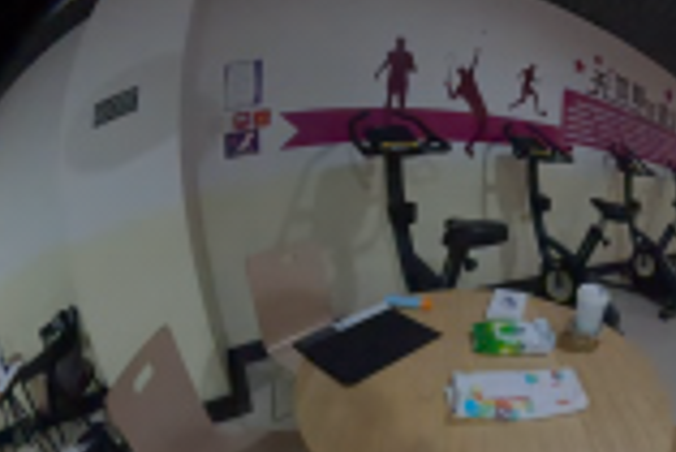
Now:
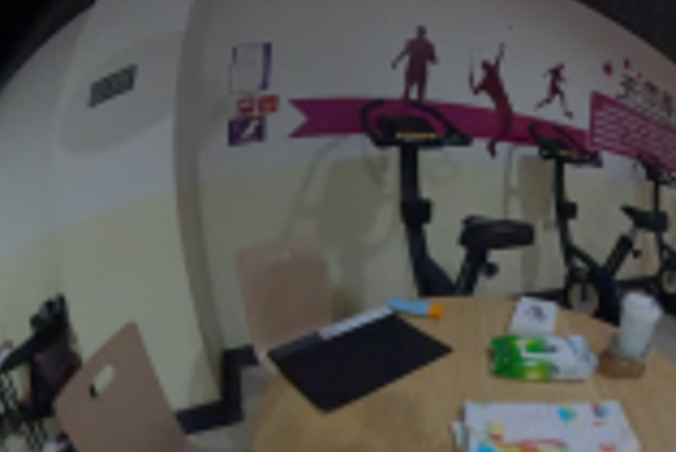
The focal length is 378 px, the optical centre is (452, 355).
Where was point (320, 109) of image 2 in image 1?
[310, 121]
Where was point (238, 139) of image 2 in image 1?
[234, 152]
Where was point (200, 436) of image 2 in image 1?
[213, 429]
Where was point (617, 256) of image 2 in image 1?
[587, 246]
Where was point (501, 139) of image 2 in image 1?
[478, 140]
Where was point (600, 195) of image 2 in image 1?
[572, 188]
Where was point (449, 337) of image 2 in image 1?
[439, 324]
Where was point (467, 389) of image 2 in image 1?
[454, 363]
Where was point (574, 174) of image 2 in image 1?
[547, 170]
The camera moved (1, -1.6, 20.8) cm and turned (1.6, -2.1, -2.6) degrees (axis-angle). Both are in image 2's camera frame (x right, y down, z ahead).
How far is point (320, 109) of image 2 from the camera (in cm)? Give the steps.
Match in image 1: (310, 121)
Lens distortion: too large to triangulate
Estimated depth ≈ 158.4 cm
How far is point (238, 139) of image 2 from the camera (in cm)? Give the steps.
Match in image 1: (234, 152)
Lens distortion: too large to triangulate
Estimated depth ≈ 145.0 cm
